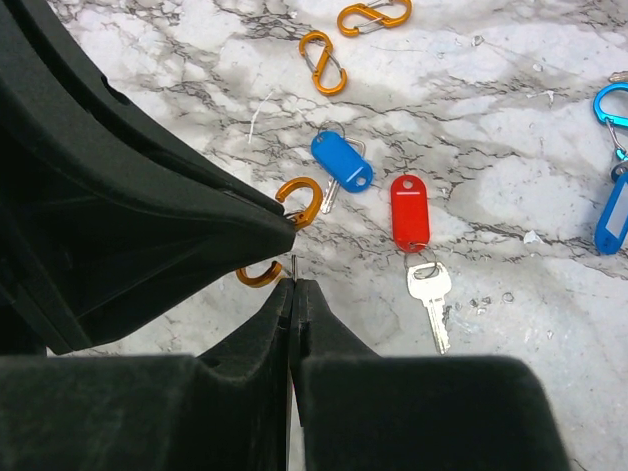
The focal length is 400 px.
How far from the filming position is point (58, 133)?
0.213 ft

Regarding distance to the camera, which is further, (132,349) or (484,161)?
(132,349)

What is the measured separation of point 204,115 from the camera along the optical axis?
287 mm

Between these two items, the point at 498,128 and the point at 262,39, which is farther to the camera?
the point at 262,39

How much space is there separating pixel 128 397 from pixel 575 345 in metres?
0.242

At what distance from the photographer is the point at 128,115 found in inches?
3.96

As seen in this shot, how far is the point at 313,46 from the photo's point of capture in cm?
28.0

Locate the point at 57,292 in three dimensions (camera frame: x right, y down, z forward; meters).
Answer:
(-0.061, 0.013, 0.092)

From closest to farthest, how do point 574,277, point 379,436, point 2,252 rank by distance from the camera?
point 379,436
point 2,252
point 574,277

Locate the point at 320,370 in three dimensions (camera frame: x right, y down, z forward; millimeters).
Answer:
(1, 11, 33)

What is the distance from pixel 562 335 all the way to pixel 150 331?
0.251 m

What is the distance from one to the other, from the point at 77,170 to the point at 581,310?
243 mm

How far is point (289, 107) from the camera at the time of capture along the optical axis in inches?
10.80

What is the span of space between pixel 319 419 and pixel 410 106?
254 millimetres

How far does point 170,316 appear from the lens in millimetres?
262

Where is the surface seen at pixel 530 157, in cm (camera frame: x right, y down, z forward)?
(13.0, -4.7, 23.4)

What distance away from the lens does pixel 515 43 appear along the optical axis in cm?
25.0

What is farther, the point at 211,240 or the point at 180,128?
the point at 180,128

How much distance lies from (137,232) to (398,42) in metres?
0.231

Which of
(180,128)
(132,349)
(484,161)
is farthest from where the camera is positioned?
(180,128)

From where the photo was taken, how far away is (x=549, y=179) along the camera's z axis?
230 mm

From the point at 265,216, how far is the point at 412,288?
12.8 cm

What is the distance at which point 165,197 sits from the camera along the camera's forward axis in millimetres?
94
